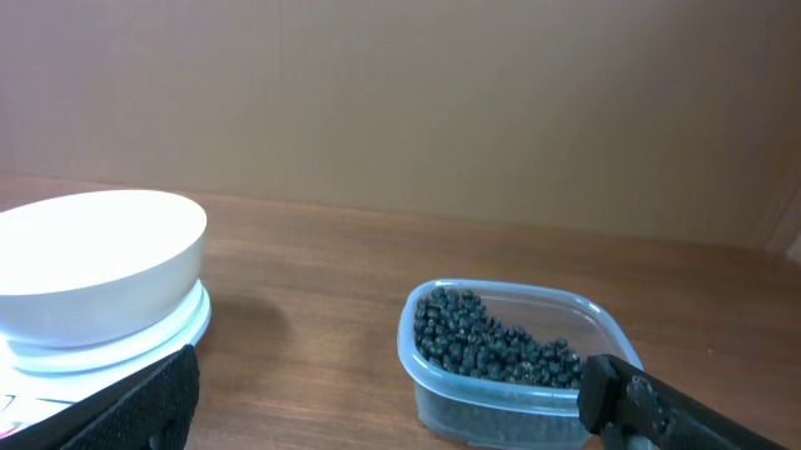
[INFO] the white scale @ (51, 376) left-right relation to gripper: left
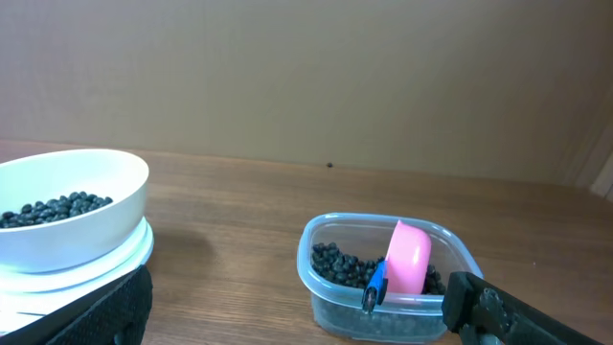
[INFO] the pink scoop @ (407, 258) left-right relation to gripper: right
